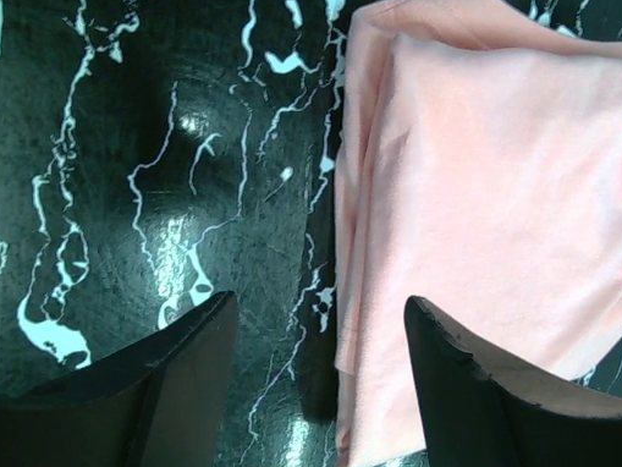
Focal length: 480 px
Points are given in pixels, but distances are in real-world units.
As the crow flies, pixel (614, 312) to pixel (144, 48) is 30.8 cm.
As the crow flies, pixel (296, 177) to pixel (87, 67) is 9.5 cm.
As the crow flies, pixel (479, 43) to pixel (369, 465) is 22.9 cm.
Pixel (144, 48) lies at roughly 18.2 cm from the camera.
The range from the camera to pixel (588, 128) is 24.2 cm.
